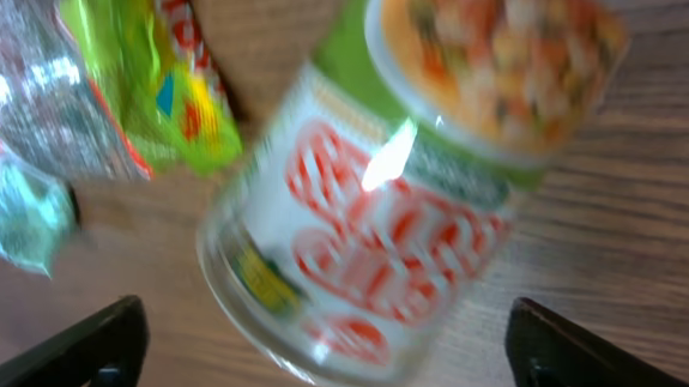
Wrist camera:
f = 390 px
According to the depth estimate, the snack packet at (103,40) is 15.4cm from the camera.
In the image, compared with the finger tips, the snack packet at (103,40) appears higher.
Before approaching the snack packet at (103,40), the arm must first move 8.9cm to the left and 5.6cm up.
